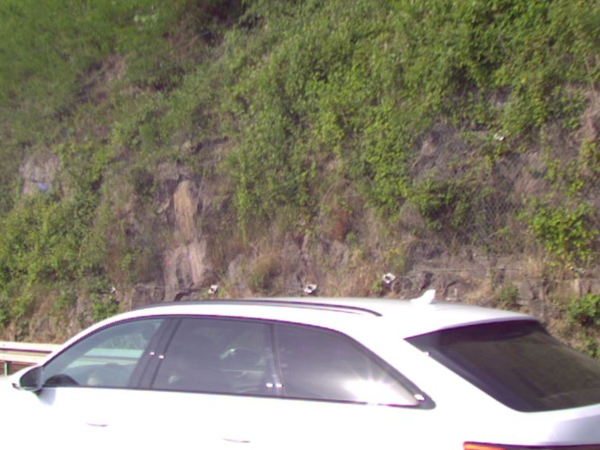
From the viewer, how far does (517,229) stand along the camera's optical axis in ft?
50.8

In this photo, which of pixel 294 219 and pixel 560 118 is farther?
pixel 294 219

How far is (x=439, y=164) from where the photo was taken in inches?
624

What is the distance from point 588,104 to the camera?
1472 centimetres

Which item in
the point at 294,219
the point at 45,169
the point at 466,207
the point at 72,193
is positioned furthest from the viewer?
the point at 45,169

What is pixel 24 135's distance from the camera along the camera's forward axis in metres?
26.8

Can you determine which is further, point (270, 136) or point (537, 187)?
point (270, 136)

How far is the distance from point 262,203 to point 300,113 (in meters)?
2.15

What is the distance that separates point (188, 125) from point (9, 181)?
30.5ft

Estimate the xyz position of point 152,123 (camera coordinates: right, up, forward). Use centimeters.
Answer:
(-395, 261, 2174)

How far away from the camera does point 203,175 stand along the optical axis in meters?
20.0

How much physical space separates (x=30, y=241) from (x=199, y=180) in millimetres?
7786

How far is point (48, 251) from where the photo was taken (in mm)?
23926

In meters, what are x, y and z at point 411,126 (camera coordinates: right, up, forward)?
(2.16, 1.87, 16.73)

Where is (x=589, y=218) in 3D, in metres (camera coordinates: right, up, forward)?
(4.86, 0.08, 14.58)

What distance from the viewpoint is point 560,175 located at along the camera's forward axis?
1490cm

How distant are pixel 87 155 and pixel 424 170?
1201 centimetres

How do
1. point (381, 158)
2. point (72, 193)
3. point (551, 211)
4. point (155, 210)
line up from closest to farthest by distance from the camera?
point (551, 211) < point (381, 158) < point (155, 210) < point (72, 193)

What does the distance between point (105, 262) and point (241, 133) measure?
16.7 ft

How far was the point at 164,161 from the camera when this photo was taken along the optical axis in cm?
2062

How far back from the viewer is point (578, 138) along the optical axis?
48.9ft

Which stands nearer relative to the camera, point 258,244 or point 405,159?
point 405,159

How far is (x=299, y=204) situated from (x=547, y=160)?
5.45 m
